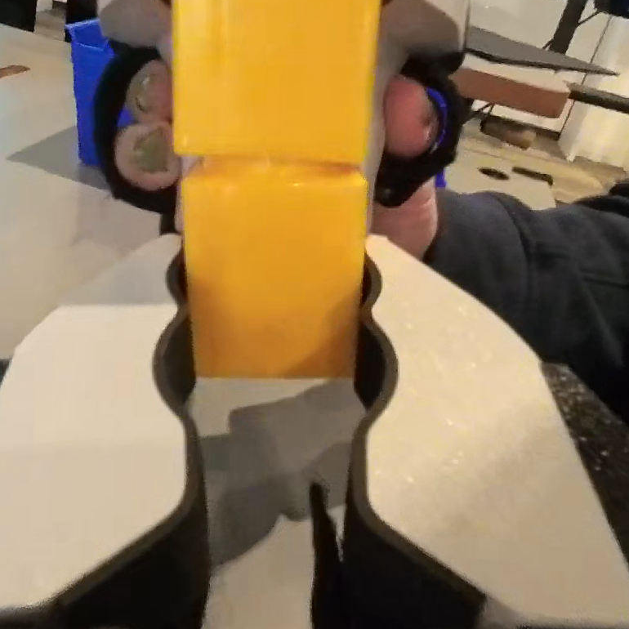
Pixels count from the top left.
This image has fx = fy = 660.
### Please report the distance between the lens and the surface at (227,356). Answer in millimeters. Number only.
119

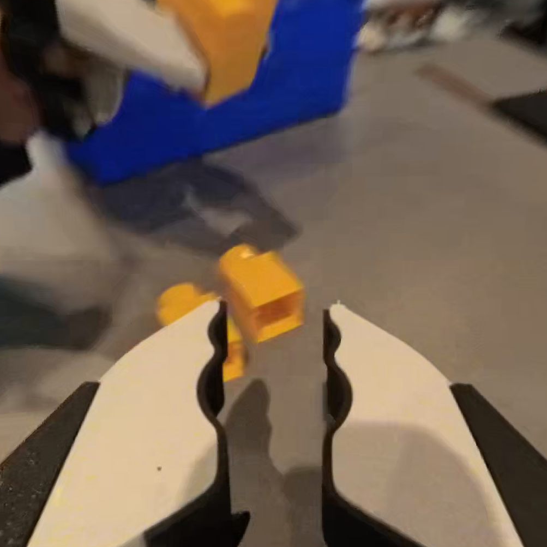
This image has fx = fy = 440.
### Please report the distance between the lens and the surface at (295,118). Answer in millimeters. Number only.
464

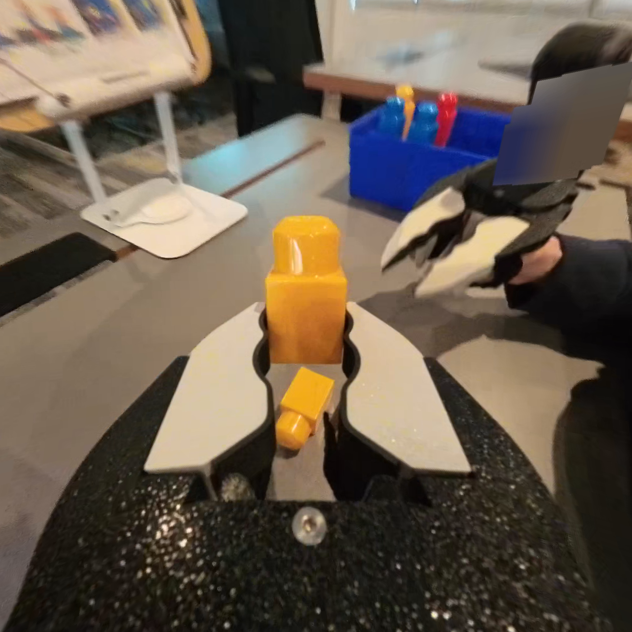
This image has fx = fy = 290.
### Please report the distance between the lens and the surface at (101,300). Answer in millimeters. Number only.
327

